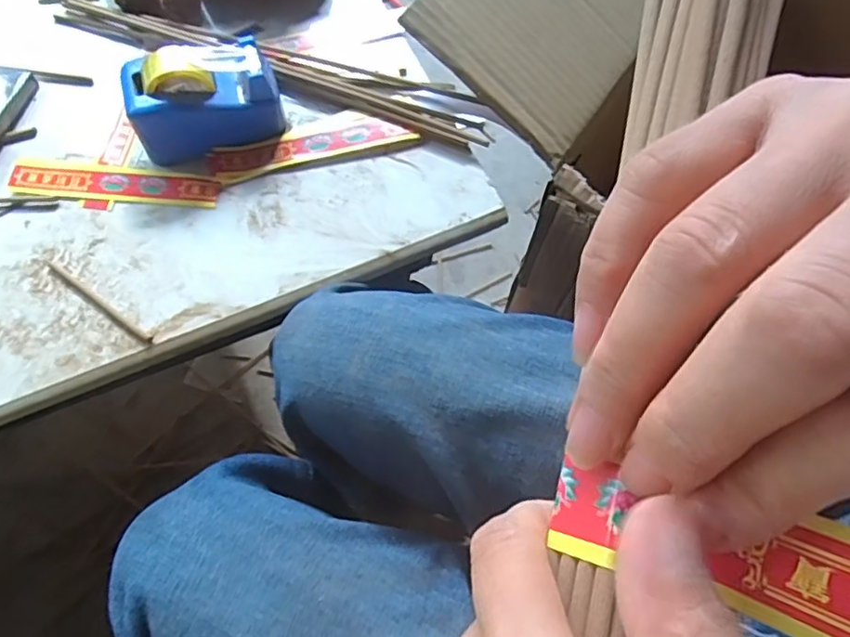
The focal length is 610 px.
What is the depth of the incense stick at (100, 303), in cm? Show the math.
Edges: (47, 263), (151, 344)
Physical size ≈ 8.6 cm
Size in the image = sqrt((151 - 47)^2 + (344 - 263)^2) = 132 px
Distance = focal length * physical size / size in the image = 610 * 8.6 / 132 = 39.7 cm
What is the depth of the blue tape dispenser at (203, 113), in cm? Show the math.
Edges: (129, 121), (275, 78)
Physical size ≈ 10.6 cm
Size in the image = sqrt((275 - 129)^2 + (121 - 78)^2) = 152 px
Distance = focal length * physical size / size in the image = 610 * 10.6 / 152 = 42.5 cm
